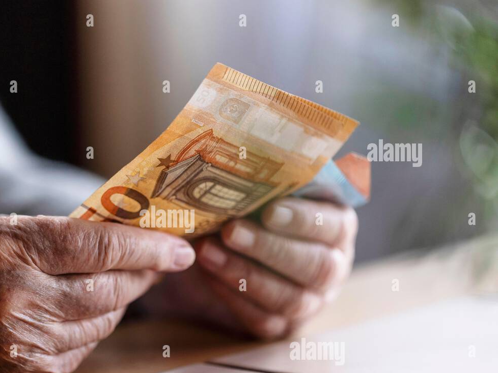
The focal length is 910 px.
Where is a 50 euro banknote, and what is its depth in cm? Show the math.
Location: (232, 159)
Edge pixels: (70, 214), (356, 124)
Size in pixels = √((356 − 70)² + (214 − 124)²) = 300 px
Physical size ≈ 14.6 cm
Distance = focal length × physical size ÷ size in pixels = 910 × 14.6 ÷ 300 = 44.3 cm
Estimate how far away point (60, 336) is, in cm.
43.0
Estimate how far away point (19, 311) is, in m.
0.411
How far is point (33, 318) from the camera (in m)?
0.417
